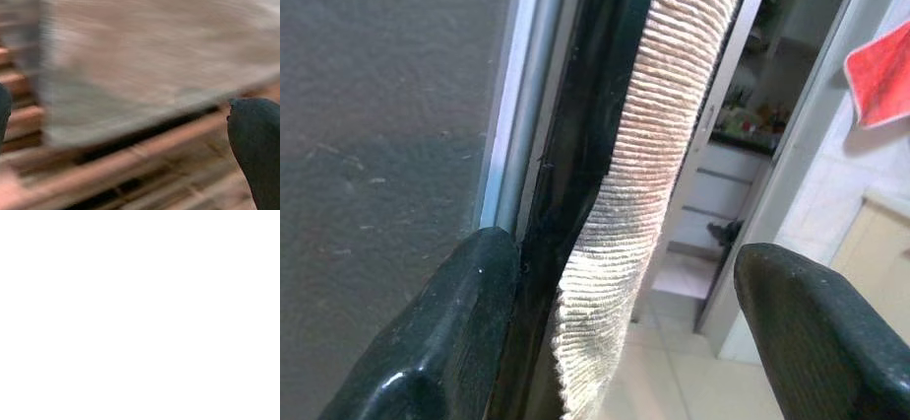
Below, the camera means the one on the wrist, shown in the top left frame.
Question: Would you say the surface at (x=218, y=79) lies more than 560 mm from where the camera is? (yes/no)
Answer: no

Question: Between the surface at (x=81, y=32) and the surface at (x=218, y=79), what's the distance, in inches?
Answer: 6.6 in

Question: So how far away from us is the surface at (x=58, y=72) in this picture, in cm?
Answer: 20.9 cm

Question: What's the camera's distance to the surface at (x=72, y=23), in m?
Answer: 0.190 m

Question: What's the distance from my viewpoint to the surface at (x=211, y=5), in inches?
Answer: 9.7 in

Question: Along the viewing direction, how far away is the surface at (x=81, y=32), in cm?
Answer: 19.7 cm

